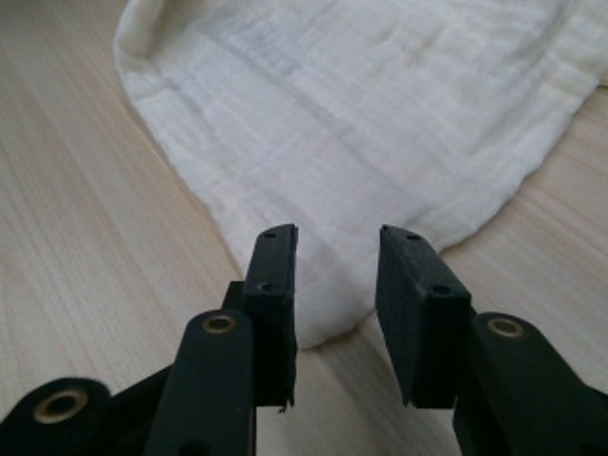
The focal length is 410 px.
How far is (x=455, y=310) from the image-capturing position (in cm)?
7.1

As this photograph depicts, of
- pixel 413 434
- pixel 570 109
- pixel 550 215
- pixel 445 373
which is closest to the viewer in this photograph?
pixel 445 373

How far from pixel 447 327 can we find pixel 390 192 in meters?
0.081

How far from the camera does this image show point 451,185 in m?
0.146

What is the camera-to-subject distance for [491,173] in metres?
0.146

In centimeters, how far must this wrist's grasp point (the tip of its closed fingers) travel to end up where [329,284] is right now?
2.1

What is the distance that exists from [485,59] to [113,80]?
0.552 ft

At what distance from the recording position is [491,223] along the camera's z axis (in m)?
0.137

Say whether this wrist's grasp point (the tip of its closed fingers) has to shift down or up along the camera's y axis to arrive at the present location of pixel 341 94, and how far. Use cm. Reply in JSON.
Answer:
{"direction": "up", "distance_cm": 6.5}

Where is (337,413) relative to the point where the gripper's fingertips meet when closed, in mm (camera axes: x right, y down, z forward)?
(3, 42, 1)

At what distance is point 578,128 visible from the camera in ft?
0.501

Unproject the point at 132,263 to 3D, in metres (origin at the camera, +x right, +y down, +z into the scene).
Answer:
(-0.060, 0.012, 0.143)

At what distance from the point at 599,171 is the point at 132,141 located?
17.7 centimetres

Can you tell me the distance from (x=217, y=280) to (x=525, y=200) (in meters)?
0.107

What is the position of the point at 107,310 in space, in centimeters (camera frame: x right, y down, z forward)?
(-6.5, 2.8, 13.5)

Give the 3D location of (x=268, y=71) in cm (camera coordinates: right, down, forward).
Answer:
(-1.6, -7.0, 18.5)

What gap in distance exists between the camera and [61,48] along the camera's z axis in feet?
0.690

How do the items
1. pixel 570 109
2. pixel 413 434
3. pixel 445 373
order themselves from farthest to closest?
pixel 570 109 > pixel 413 434 > pixel 445 373

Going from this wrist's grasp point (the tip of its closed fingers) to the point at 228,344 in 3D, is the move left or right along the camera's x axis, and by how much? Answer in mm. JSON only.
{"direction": "left", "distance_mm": 18}

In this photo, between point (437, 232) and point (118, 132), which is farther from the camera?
point (118, 132)

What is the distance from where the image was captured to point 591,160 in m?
0.145

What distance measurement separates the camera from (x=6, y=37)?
22.2cm

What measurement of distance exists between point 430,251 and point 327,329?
4.9cm

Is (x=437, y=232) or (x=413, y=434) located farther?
(x=437, y=232)

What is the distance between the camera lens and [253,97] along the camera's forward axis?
0.177 metres

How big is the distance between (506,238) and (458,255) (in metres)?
0.017
